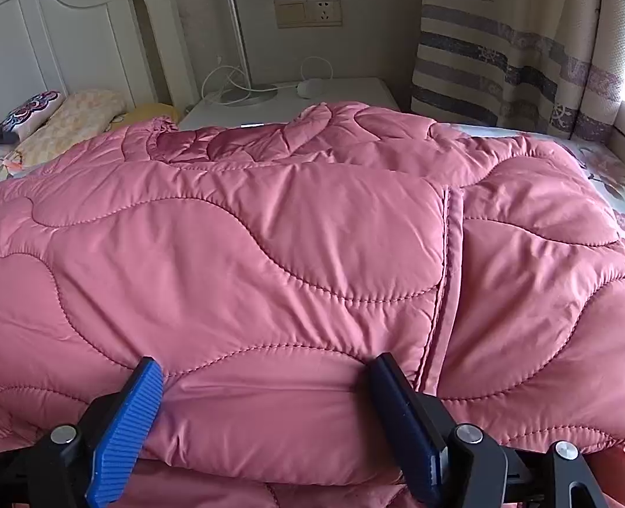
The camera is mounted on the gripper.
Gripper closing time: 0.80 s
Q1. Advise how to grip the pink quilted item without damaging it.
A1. Pinch a fold gently, avoiding snags

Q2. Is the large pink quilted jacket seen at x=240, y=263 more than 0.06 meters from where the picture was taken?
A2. Yes

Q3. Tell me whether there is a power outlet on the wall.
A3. Yes, there is a power outlet on the wall.

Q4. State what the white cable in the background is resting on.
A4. The white bedside table

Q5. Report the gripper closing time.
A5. The gripper closing time is 0.80 s.

